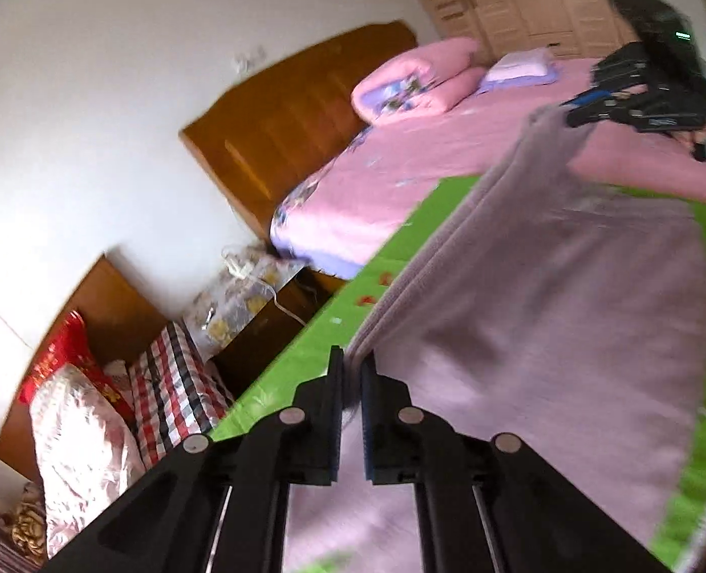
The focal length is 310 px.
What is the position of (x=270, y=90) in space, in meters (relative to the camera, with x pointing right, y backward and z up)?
(-0.423, -1.337, 1.002)

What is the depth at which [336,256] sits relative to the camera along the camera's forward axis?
3.567 feet

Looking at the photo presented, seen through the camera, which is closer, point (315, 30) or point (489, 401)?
point (489, 401)

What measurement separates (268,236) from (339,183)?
1.551ft

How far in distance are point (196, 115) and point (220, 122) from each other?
158mm

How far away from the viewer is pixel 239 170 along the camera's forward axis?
1.34 m

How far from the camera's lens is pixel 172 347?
115.7 cm

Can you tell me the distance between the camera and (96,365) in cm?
96.8

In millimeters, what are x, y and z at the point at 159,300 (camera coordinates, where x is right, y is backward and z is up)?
(-947, -1328, -74)

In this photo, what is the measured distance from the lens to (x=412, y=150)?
3.623 feet

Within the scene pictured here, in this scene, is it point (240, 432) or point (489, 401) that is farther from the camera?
point (240, 432)

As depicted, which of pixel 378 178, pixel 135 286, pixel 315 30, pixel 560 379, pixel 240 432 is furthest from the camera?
pixel 315 30

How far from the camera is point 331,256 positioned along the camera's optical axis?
1.12 metres

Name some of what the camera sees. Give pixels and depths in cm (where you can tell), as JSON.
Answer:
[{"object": "pink cover", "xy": [406, 170], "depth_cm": 100.7}, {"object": "bright green cloth", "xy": [396, 260]}]

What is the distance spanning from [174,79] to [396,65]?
1092 millimetres

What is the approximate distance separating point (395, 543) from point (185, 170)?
1.58m

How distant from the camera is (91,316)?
1.07m

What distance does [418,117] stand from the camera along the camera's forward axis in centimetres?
135.0
